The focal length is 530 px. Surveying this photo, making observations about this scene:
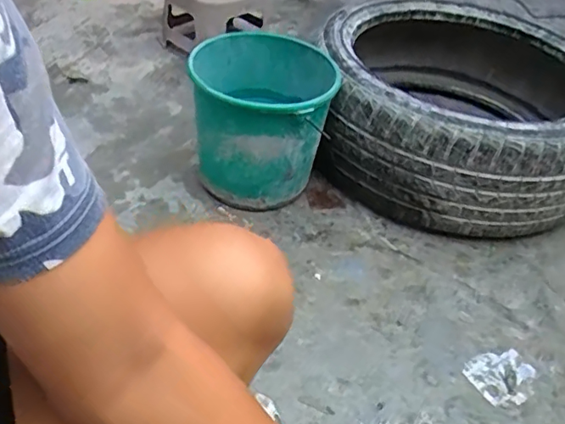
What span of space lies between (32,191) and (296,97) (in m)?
0.86

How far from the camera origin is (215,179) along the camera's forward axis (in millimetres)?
991

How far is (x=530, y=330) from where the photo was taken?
2.980 feet

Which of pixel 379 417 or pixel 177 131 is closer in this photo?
pixel 379 417

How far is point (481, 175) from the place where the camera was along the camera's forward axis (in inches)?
36.29

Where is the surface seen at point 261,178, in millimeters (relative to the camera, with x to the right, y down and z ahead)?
(-38, -61, 962)

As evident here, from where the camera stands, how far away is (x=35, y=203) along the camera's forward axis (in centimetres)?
23.3

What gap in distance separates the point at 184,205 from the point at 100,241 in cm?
76.4

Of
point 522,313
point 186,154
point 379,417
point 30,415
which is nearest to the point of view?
point 30,415

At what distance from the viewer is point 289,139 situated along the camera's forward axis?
91.3 centimetres

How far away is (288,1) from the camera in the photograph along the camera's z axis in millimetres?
1761

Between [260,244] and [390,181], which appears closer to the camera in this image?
[260,244]

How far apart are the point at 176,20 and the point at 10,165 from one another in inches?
51.45

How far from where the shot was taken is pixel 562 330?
2.980ft

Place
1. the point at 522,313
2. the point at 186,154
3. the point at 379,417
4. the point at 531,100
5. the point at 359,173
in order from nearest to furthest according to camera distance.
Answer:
the point at 379,417
the point at 522,313
the point at 359,173
the point at 186,154
the point at 531,100

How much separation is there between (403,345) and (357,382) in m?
0.11

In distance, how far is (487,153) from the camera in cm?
89.1

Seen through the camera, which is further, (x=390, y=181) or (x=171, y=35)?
(x=171, y=35)

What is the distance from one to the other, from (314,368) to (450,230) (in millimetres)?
410

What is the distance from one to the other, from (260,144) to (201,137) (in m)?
0.14

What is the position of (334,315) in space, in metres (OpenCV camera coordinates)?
(0.088, 0.174, 0.896)

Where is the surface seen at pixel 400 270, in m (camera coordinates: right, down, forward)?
(0.215, 0.107, 0.963)

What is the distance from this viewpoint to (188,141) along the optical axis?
1183mm
